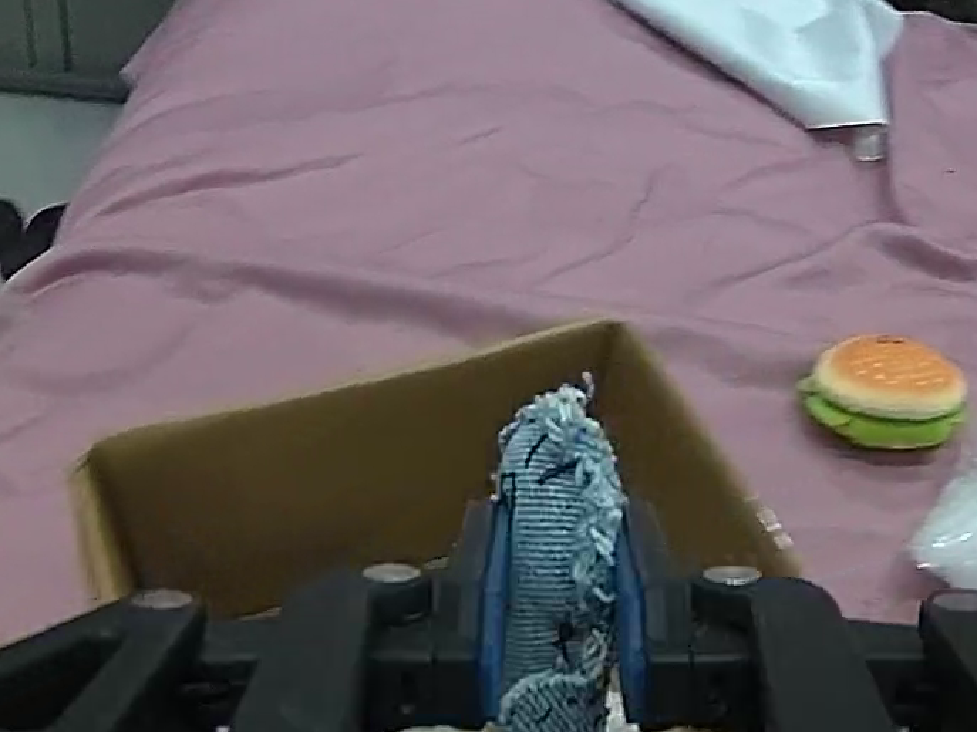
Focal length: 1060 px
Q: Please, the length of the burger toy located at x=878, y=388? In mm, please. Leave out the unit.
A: 65
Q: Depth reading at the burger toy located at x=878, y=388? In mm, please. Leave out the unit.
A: 382
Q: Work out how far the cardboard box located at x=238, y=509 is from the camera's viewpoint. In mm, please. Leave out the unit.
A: 272
